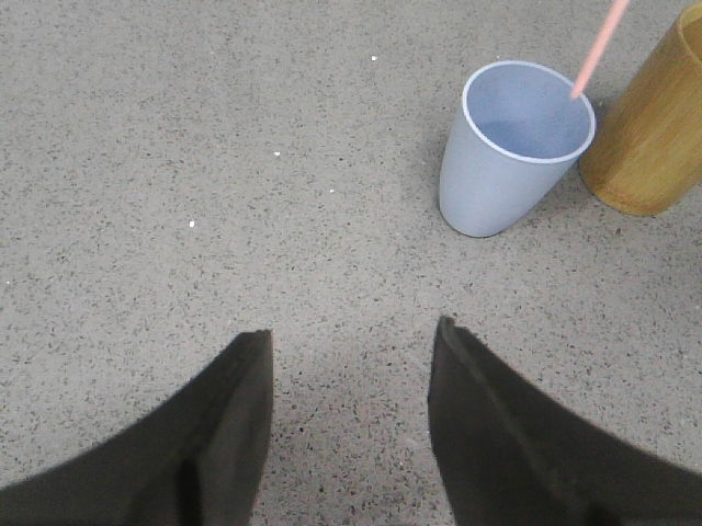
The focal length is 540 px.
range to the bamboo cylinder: 36.0 cm
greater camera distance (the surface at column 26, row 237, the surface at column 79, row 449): The surface at column 26, row 237
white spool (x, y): White spool not found
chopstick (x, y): column 599, row 48
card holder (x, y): Not in frame
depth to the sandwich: Can't see any sandwich
